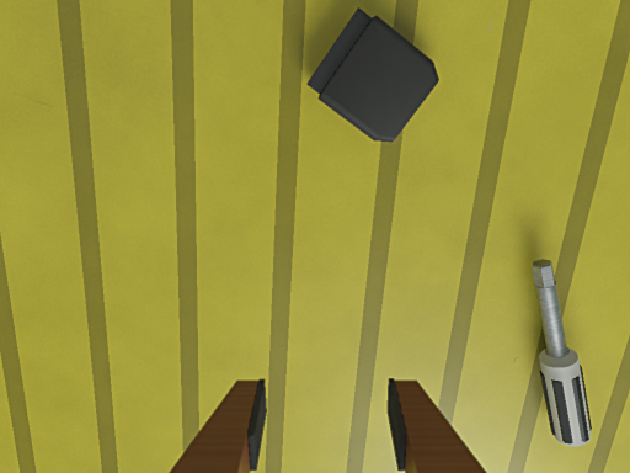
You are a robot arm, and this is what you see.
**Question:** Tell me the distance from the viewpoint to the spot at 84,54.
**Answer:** approx. 183 mm

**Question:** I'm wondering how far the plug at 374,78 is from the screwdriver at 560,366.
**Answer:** approx. 147 mm

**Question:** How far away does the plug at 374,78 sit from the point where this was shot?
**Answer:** approx. 176 mm

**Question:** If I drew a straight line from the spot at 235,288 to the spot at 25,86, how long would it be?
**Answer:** approx. 116 mm

